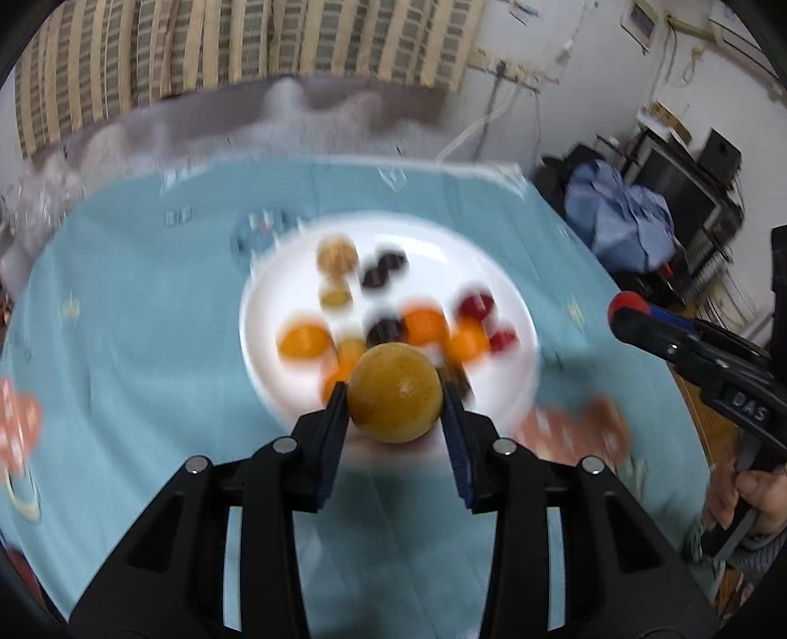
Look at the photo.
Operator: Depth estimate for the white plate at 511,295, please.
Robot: ~286 millimetres
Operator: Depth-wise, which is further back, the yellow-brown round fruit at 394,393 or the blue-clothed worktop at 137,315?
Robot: the blue-clothed worktop
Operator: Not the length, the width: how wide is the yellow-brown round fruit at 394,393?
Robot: ~34 millimetres
